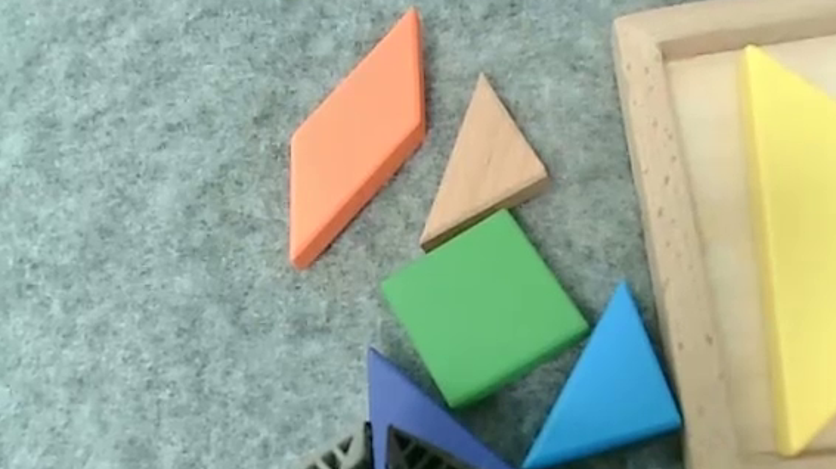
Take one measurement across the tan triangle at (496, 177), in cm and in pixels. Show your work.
Physical span ≈ 2.4 cm
Opposite edges: (449, 160), (539, 193)
Span in pixels = √((539 − 449)² + (193 − 160)²) = 96 px
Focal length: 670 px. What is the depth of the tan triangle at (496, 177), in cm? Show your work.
Depth = focal length × physical span / span in pixels = 670 × 2.4 / 96 = 16.8 cm
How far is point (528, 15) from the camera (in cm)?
17.5
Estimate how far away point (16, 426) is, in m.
0.168
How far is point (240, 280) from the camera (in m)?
0.171
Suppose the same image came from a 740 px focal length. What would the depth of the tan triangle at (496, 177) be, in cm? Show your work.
Depth = focal length × physical span / span in pixels = 740 × 2.4 / 96 = 18.5 cm
